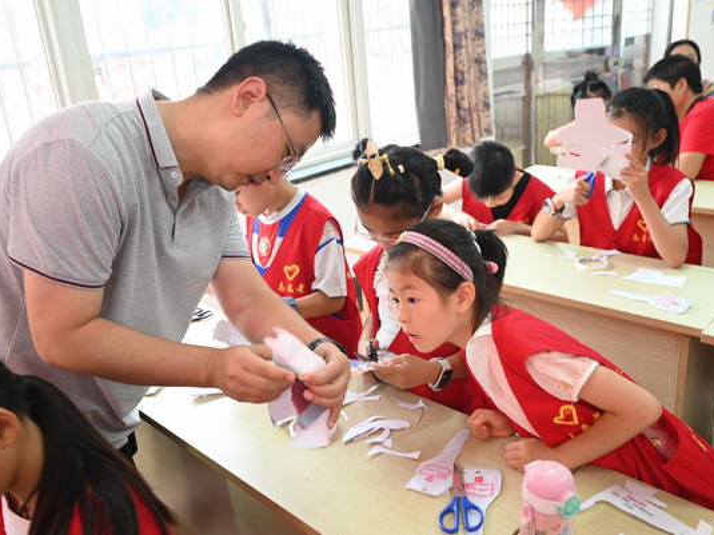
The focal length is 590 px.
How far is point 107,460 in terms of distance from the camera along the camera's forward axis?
3.32ft

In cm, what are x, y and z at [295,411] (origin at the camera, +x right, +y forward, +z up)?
(-12, 117, -29)

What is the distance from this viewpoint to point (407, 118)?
5031 mm

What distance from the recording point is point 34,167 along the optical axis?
88 centimetres

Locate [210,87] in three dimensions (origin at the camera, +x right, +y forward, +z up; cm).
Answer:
(-26, 104, 32)

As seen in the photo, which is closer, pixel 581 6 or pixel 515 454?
pixel 515 454

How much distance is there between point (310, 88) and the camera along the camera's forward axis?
3.42ft

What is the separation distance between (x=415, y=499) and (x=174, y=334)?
1.86ft

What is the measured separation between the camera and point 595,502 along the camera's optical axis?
1.07m

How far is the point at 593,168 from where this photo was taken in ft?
6.72

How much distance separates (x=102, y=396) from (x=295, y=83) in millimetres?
701

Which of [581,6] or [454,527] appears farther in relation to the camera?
[581,6]

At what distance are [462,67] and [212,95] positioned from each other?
3.82 meters

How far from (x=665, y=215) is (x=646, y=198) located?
0.56 feet

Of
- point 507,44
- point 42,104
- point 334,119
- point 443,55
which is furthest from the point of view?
point 507,44

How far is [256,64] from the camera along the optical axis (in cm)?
103

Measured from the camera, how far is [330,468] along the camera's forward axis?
122 centimetres

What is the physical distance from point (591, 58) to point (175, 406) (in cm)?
628

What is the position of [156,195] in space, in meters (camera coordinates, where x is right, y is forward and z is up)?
(-0.36, 1.04, 0.13)

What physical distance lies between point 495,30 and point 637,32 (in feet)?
9.66

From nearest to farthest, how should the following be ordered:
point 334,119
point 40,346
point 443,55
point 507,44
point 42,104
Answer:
1. point 40,346
2. point 334,119
3. point 42,104
4. point 443,55
5. point 507,44

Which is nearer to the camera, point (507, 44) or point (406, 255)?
point (406, 255)

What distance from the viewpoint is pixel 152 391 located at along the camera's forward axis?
1.61 metres
